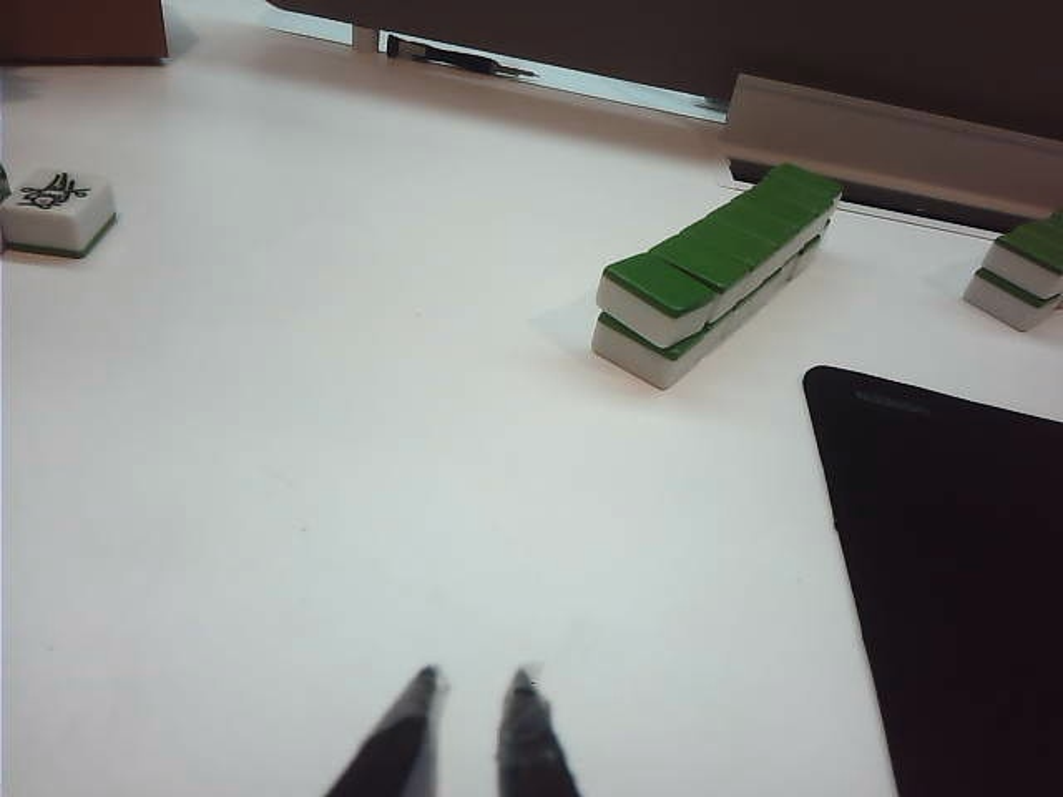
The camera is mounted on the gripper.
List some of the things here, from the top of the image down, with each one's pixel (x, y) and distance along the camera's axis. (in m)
- black pen: [396, 47], 0.672 m
- black tablet: [949, 510], 0.319 m

